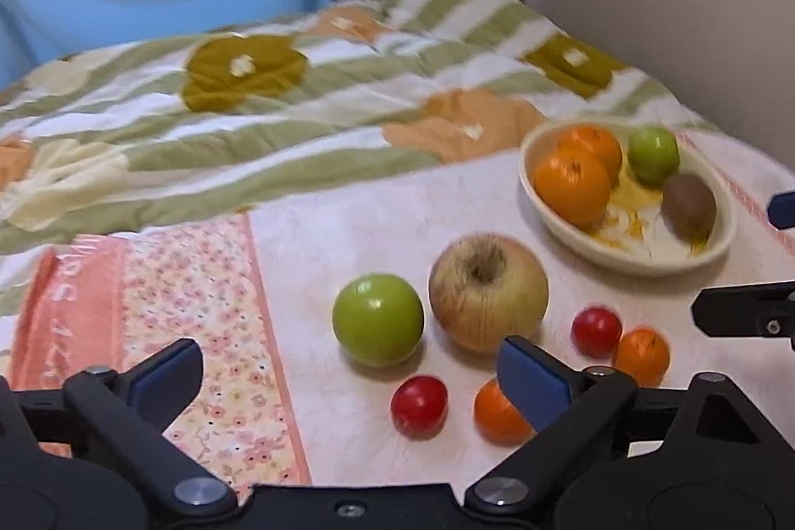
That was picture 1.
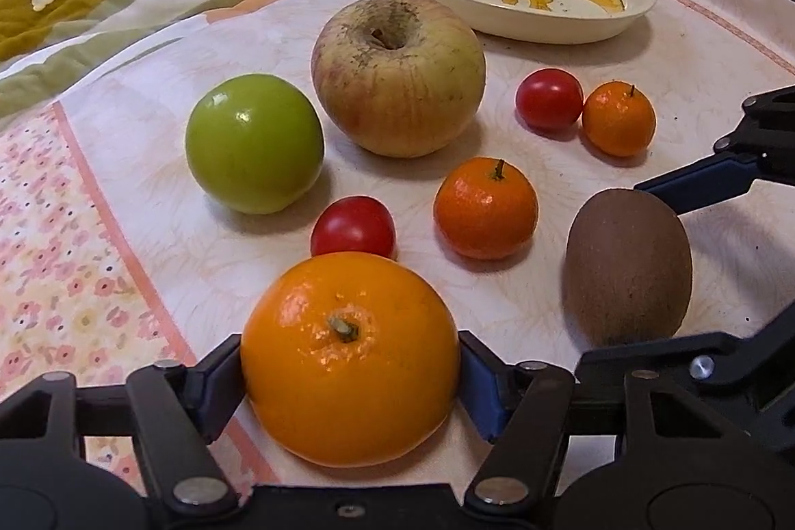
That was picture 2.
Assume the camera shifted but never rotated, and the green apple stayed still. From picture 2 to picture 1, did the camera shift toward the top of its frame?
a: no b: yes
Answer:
b
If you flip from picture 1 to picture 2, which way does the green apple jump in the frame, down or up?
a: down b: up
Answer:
b
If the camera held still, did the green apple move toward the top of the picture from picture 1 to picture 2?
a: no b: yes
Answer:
b
